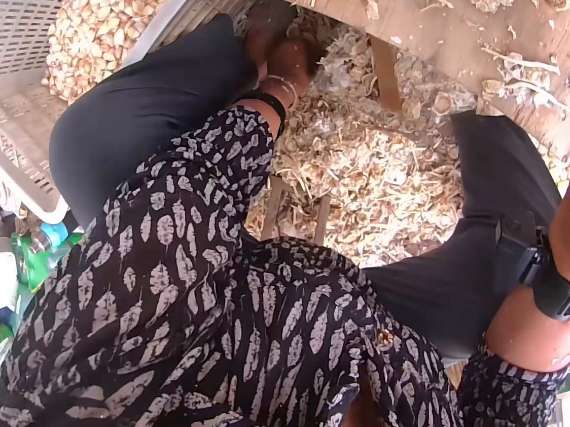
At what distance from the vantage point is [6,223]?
71.8 centimetres

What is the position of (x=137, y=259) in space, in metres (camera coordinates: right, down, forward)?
(-0.074, 0.024, 0.144)

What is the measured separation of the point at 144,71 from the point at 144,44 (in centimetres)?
3.1

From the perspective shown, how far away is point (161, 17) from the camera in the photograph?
263 mm

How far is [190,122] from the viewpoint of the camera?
28.9 centimetres

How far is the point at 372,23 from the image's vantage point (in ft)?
0.55

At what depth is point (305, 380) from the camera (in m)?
0.14

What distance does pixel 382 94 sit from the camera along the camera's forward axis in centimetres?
35.1

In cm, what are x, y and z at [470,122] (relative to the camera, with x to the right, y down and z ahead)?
(27.1, -13.0, 38.2)

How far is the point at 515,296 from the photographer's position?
0.20m

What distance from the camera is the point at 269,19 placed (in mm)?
488

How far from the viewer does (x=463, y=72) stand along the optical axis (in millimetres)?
175

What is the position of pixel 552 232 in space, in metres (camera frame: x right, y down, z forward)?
(0.186, 0.016, 0.157)
